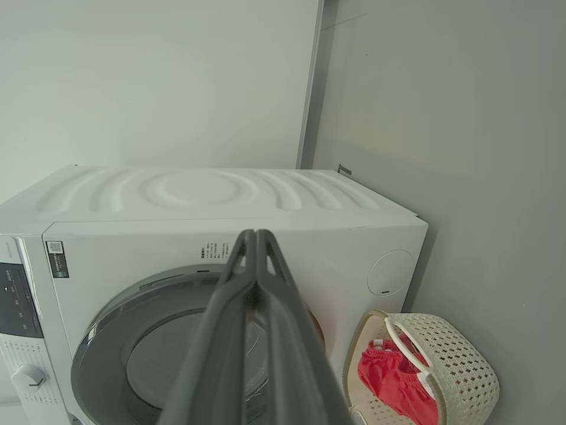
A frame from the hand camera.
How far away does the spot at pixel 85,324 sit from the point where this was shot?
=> 41.6 cm
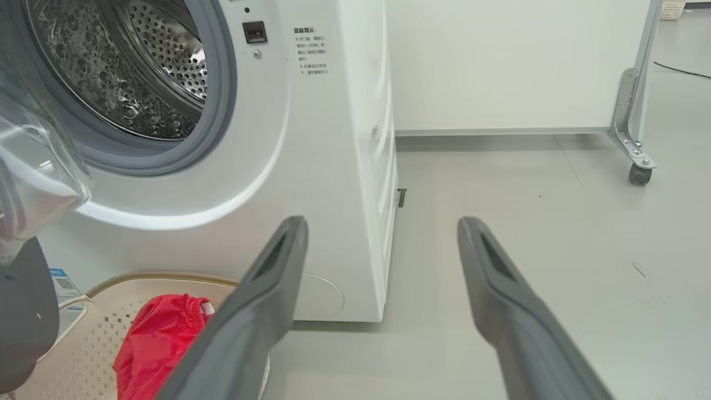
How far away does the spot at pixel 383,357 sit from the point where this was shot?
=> 55.7 cm
